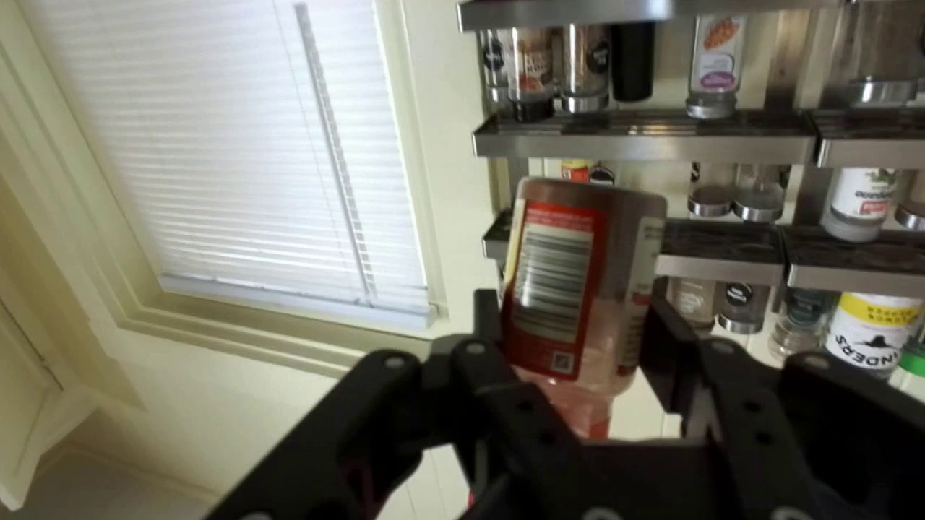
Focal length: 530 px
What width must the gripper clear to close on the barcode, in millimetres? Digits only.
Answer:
19
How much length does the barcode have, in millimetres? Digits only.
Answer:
30
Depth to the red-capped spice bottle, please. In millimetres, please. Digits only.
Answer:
142
